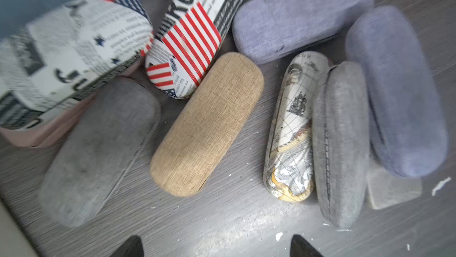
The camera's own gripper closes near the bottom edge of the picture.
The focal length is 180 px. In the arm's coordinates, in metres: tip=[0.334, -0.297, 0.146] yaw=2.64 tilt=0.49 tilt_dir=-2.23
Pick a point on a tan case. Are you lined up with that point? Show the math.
Tan case: at (207, 124)
Where the gripper would land: (203, 191)
Error right in the image ≈ 0.003 m
Error up in the image ≈ 0.072 m
Image right, in the arm's axes = (cos(yaw), sin(yaw)) = (cos(2.64), sin(2.64)) = (-0.877, 0.481)
Image up, in the arm's axes = (-sin(yaw), cos(yaw)) = (-0.481, -0.877)
Move = error right × image right + error up × image up = 0.003 × (-0.877, 0.481) + 0.072 × (-0.481, -0.877) = (-0.037, -0.062) m
Target = tip + move = (0.334, -0.297) + (-0.037, -0.062) = (0.297, -0.359) m
Distance to move = √((-0.037)² + (-0.062)²) = 0.072 m
Lined up (within 0.02 m)? 0.072 ≥ 0.02, so no
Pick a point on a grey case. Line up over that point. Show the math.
Grey case: at (100, 152)
Where the gripper would land: (203, 191)
Error right in the image ≈ -0.096 m
Error up in the image ≈ 0.046 m
Image right, in the arm's axes = (cos(yaw), sin(yaw)) = (cos(2.64), sin(2.64)) = (-0.877, 0.481)
Image up, in the arm's axes = (-sin(yaw), cos(yaw)) = (-0.481, -0.877)
Move = error right × image right + error up × image up = -0.096 × (-0.877, 0.481) + 0.046 × (-0.481, -0.877) = (0.062, -0.087) m
Target = tip + move = (0.334, -0.297) + (0.062, -0.087) = (0.396, -0.384) m
Distance to move = √(0.062² + (-0.087)²) = 0.107 m
Lined up already (within 0.02 m)? 0.107 ≥ 0.02, so no
